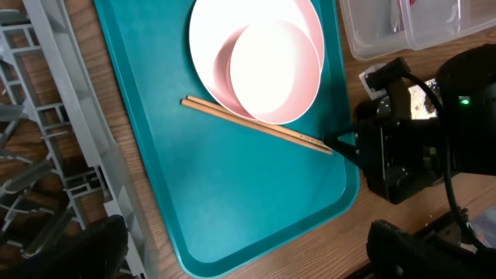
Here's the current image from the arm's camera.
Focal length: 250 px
(1) In which direction and by how much should the end effector translate sideways to align with the pink bowl located at (274, 70)? (Unit: m)
Solution: Right: 0.034 metres
(2) Tell me the along-axis distance from the gripper's tips to the pink bowl located at (274, 70). (Unit: m)
Solution: 0.272 metres
